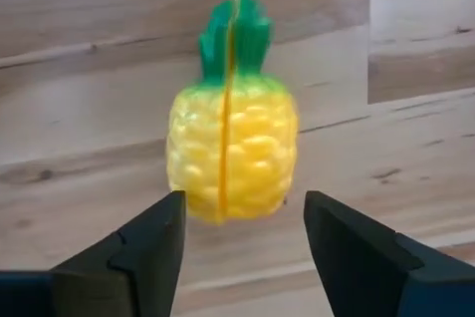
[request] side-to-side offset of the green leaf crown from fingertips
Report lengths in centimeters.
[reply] Left 0.1 centimetres.
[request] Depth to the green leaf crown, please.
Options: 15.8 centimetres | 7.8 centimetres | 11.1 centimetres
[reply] 11.1 centimetres
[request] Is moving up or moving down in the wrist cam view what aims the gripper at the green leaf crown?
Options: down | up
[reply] up
